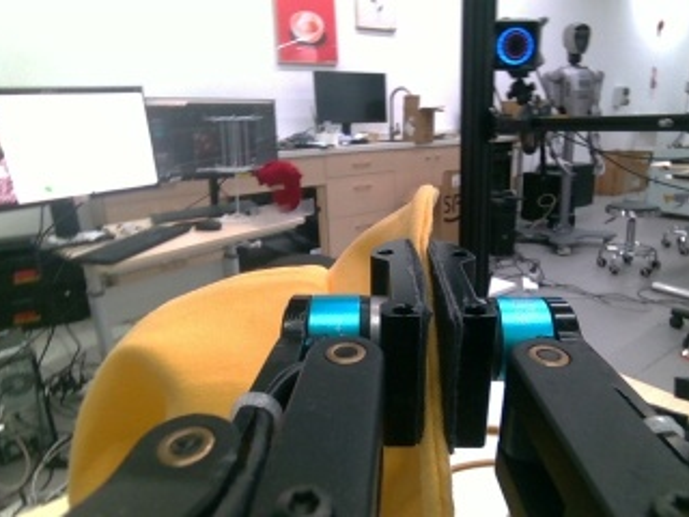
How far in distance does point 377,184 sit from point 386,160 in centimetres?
19.0

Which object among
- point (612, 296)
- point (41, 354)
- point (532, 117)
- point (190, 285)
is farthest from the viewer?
point (612, 296)

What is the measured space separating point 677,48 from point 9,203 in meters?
6.996

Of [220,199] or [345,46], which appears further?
[345,46]

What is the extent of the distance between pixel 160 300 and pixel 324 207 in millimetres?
1487

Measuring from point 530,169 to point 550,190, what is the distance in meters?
0.611

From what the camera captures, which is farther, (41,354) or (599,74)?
(599,74)

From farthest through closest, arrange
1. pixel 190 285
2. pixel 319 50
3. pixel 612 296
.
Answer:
pixel 319 50
pixel 612 296
pixel 190 285

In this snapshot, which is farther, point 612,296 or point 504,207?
point 504,207

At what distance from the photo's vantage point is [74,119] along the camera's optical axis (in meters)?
1.655

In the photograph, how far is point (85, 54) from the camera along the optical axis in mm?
2813

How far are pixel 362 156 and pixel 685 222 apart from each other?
318.1 cm

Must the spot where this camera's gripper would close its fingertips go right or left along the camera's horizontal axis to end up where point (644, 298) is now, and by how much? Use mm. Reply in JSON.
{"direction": "right", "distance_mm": 1757}

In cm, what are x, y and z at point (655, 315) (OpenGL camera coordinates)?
(167.6, -30.8, -240.8)

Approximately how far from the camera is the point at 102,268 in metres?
1.432

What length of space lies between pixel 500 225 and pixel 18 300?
3.212m

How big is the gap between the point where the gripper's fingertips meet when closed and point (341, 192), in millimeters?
3242

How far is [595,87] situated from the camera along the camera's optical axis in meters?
3.605

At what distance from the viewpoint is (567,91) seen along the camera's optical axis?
11.683 feet

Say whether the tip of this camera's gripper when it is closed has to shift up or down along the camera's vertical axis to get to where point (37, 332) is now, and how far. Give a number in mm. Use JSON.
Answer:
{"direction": "down", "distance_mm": 405}

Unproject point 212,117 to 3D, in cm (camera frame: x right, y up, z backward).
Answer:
(-52.9, 56.6, -190.6)

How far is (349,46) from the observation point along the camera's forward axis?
12.314ft

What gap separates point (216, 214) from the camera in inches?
80.87

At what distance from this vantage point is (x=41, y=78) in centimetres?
273.2

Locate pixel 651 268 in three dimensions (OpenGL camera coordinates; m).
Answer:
(2.094, -0.066, -3.054)

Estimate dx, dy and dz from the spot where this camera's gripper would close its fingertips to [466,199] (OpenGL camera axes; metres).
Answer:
(0.400, 0.210, -1.466)

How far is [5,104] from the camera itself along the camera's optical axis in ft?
4.982
